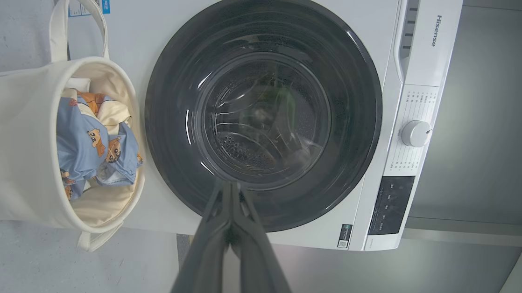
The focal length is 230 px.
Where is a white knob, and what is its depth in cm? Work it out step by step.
Position in the image: (415, 133)
Edge pixels: (402, 127), (427, 138)
Span in the image = sqrt((427 - 402)**2 + (138 - 127)**2) = 27 px
Physical span ~ 5.2 cm
Distance = focal length * physical span / span in the image = 230 * 5.2 / 27 = 44.3 cm
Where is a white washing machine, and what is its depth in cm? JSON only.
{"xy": [425, 52], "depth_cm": 42.1}
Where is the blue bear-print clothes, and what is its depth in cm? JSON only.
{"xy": [88, 144], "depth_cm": 34.7}
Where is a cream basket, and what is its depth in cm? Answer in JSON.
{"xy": [5, 140], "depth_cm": 31.4}
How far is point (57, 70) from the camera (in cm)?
30.2
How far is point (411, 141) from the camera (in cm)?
46.0
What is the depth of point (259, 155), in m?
0.54
